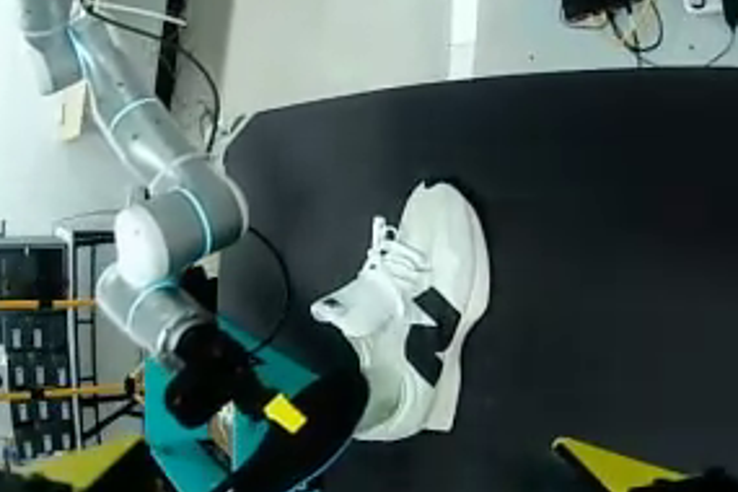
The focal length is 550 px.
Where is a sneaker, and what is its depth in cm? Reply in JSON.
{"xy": [415, 301], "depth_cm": 55.3}
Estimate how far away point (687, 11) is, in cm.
88.7
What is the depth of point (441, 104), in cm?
62.2
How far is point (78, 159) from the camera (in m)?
3.165
